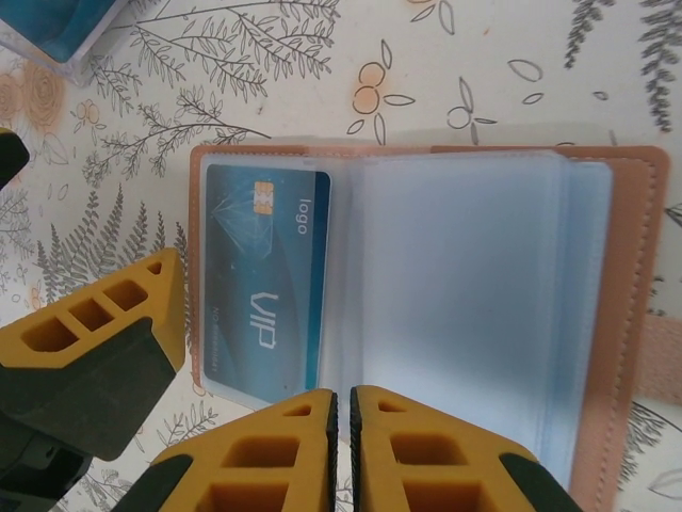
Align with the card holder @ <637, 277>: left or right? right
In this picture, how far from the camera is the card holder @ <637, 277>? 4.1 inches
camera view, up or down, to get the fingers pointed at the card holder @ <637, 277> up
